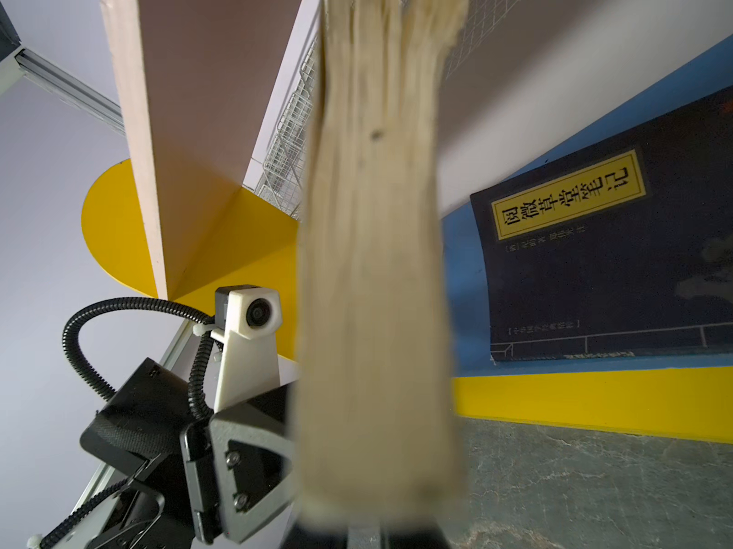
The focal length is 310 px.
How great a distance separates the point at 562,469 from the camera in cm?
7.6

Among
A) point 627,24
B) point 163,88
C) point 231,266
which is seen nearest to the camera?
point 163,88

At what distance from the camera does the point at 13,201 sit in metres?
0.626

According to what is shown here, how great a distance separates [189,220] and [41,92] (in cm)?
78.5

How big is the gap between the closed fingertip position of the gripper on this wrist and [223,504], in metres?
0.129

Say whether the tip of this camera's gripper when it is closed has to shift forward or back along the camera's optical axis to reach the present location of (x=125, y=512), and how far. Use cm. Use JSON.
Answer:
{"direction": "back", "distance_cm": 3.3}

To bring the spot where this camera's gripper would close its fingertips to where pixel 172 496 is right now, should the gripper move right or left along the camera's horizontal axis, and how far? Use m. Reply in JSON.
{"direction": "left", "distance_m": 0.045}

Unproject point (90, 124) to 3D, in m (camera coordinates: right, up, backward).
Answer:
(-0.658, 0.335, -0.712)

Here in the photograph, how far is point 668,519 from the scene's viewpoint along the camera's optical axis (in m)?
0.236

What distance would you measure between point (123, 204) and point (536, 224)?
46.6 centimetres

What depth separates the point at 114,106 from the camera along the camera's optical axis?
0.706 meters

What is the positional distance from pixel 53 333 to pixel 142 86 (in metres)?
0.774

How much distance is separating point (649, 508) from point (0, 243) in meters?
1.046

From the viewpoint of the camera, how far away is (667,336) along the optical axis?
158 mm

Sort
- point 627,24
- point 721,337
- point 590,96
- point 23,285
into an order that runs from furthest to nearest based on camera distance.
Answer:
point 23,285, point 590,96, point 627,24, point 721,337

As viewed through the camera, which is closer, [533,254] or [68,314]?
[533,254]

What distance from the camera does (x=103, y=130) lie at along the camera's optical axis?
72.3cm

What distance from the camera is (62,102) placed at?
0.694 meters

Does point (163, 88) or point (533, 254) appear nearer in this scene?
point (163, 88)

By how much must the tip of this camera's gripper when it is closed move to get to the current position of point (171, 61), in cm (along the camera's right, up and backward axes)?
(-7.3, 12.5, -2.0)

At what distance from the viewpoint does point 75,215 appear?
2.194ft

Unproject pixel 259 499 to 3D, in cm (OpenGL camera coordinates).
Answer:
(-5.9, -11.5, -17.2)

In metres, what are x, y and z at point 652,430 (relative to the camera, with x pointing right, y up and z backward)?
(0.235, -0.120, -0.262)

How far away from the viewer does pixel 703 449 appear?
235mm

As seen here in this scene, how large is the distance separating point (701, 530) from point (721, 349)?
171mm

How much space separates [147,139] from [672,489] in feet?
1.314

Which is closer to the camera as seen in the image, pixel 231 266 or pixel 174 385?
pixel 174 385
